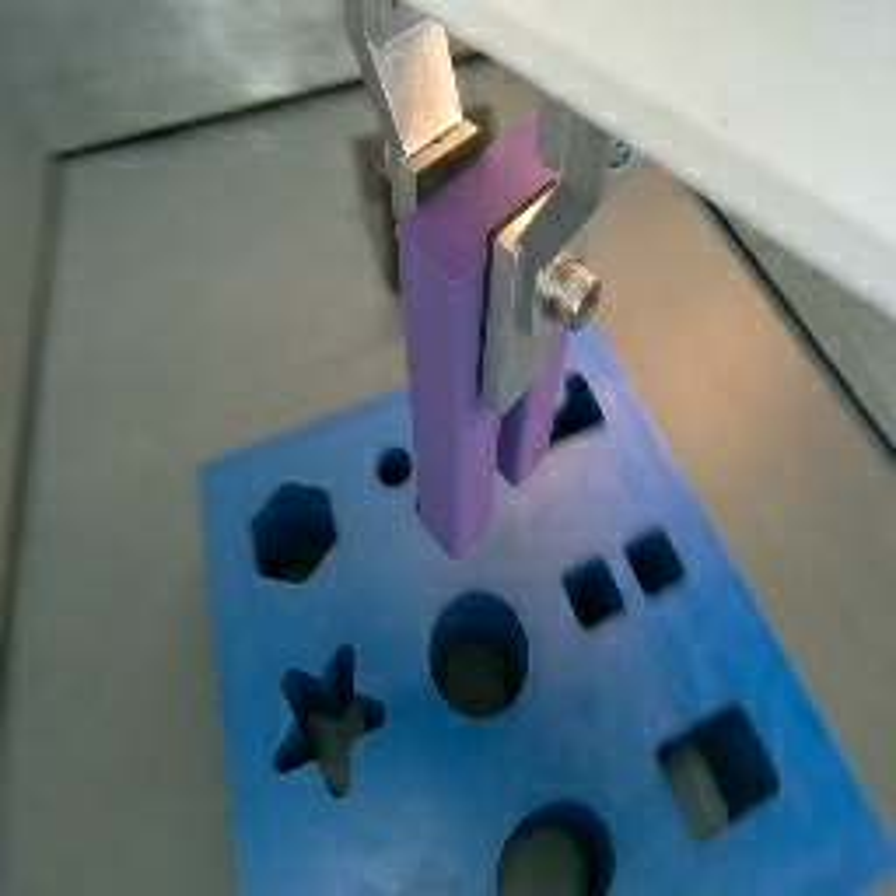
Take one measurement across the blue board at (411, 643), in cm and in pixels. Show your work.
Real size: about 23.3 cm
Endpoints: (220, 662), (753, 610)
Apparent size = sqrt((753 - 220)^2 + (662 - 610)^2) = 536 px
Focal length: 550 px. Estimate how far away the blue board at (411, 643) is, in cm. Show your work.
Distance from the camera = focal length * real size / apparent size = 550 * 23.3 / 536 = 23.9 cm
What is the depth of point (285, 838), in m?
0.204
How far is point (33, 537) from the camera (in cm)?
31.8
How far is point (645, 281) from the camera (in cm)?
40.9
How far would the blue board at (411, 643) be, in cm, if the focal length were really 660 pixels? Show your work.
Distance from the camera = focal length * real size / apparent size = 660 * 23.3 / 536 = 28.7 cm
